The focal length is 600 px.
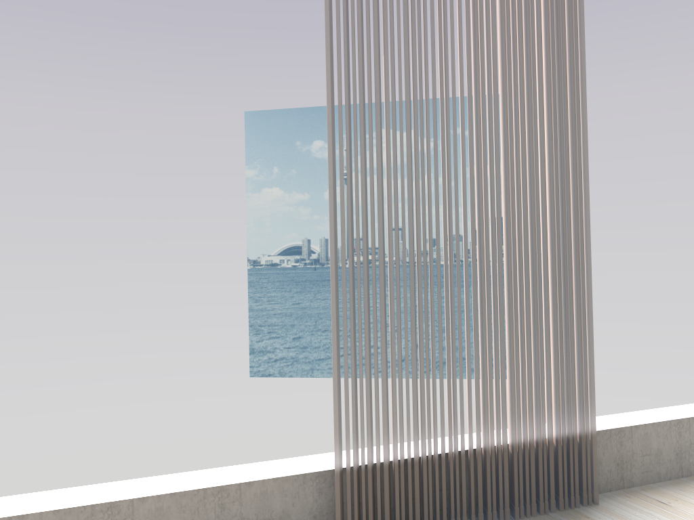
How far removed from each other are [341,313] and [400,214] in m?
6.15

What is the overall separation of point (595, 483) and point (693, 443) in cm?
63

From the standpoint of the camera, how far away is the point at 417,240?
2.15m

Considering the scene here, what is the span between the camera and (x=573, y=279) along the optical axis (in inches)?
95.1

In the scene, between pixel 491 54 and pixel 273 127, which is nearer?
pixel 491 54

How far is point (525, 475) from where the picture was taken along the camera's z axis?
2.28 metres

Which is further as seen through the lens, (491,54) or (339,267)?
(339,267)

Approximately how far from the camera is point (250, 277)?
109ft

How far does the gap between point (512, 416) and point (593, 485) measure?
490 millimetres

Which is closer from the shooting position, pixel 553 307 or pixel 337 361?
pixel 337 361

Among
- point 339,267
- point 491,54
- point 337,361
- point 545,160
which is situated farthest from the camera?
point 339,267

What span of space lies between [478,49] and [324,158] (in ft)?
101

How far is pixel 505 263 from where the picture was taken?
2.30 metres

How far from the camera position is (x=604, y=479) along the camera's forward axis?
8.20 feet

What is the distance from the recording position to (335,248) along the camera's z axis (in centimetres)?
205

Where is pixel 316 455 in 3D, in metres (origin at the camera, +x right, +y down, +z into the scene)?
(-0.11, 0.73, 2.25)

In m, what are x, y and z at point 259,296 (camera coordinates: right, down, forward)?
(-4.82, 2.03, 33.03)

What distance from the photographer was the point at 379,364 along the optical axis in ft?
105

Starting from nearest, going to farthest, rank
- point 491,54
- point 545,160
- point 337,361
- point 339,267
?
point 337,361
point 491,54
point 545,160
point 339,267

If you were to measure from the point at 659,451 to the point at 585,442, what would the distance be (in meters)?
0.50

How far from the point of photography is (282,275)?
32.8 m

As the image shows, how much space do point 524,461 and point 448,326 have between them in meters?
0.63

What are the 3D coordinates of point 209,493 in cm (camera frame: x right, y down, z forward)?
(-44, 76, 194)
